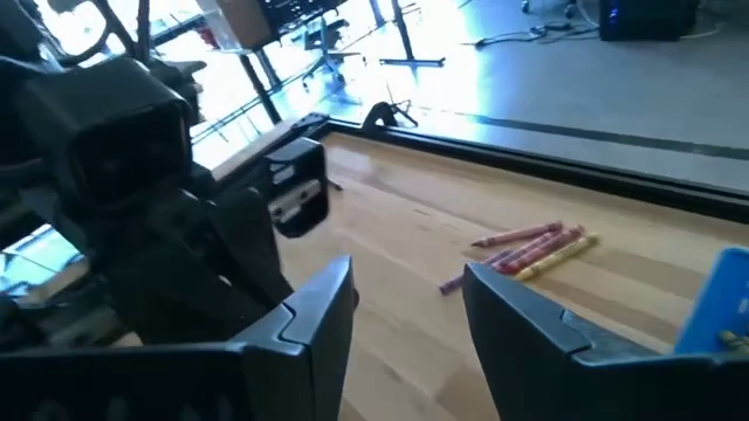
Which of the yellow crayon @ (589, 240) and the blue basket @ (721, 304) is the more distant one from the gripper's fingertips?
The yellow crayon
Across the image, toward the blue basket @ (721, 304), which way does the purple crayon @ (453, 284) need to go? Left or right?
Right
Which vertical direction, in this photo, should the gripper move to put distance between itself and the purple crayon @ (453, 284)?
Up
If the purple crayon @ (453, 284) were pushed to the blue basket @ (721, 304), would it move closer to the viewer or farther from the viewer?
Closer
